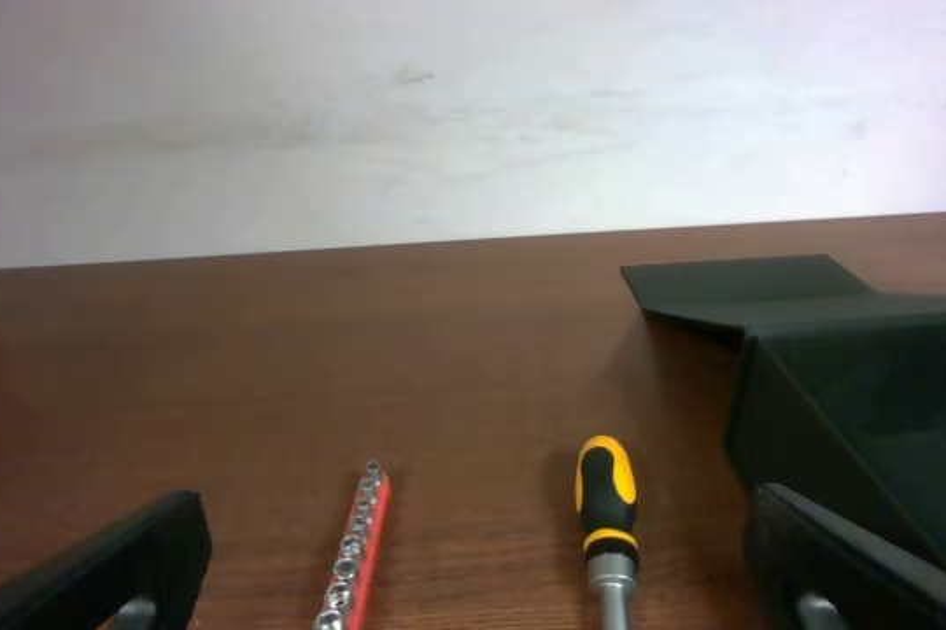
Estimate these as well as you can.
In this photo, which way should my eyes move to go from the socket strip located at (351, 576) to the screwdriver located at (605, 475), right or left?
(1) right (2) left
(1) right
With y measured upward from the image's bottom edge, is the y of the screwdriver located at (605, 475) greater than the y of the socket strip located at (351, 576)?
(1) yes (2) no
(1) yes
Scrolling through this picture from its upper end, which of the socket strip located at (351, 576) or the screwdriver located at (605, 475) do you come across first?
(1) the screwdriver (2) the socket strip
(1) the screwdriver
